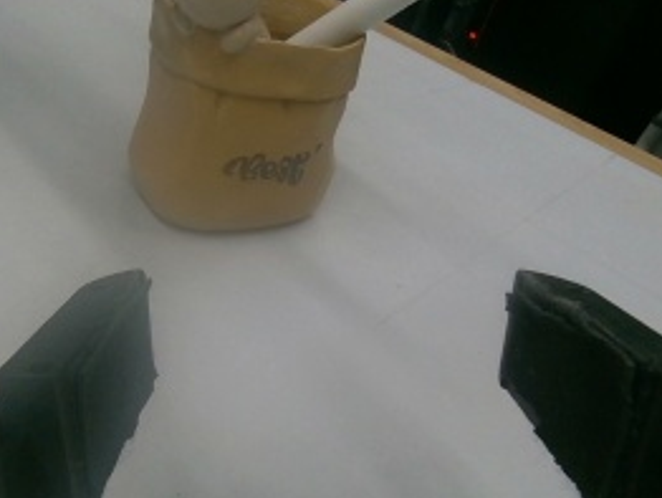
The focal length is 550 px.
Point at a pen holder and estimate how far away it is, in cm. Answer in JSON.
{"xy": [231, 145], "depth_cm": 19.6}
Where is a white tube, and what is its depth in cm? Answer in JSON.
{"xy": [347, 18], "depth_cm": 19.2}
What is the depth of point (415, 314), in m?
0.21
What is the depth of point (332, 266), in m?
0.22
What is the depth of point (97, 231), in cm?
20.8
